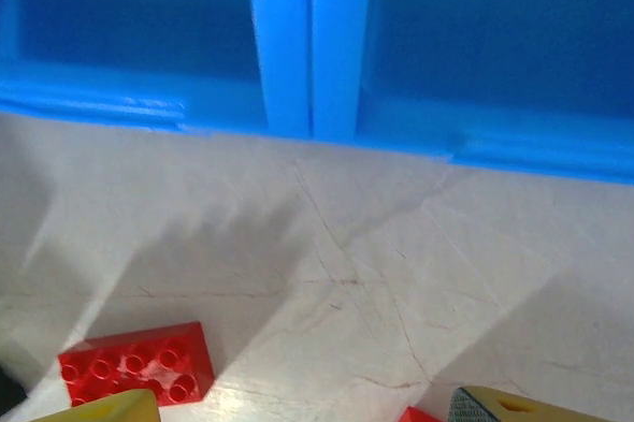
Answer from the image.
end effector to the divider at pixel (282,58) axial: 1.4 inches
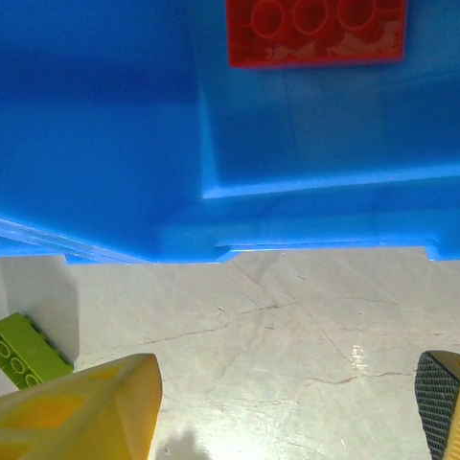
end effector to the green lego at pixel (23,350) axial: 5.2 inches
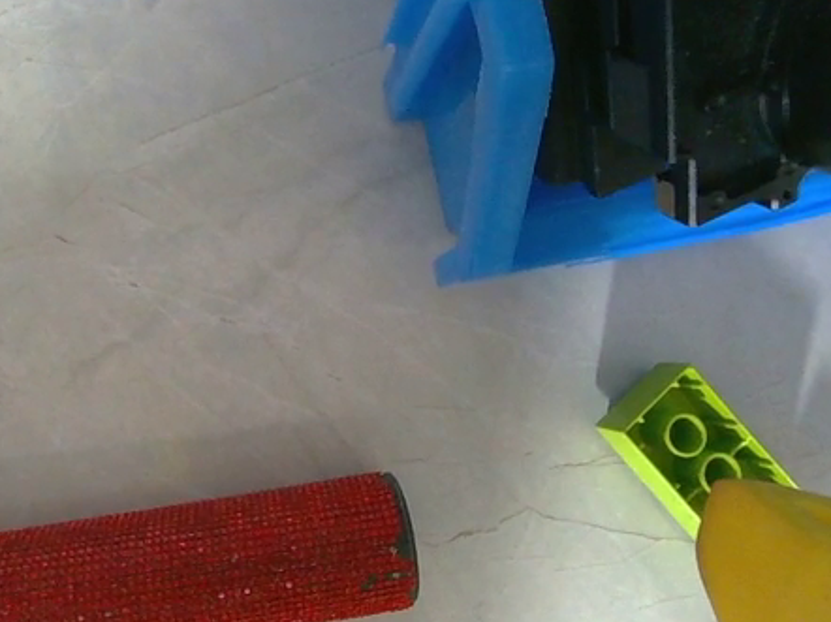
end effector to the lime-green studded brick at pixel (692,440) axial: 4.3 inches
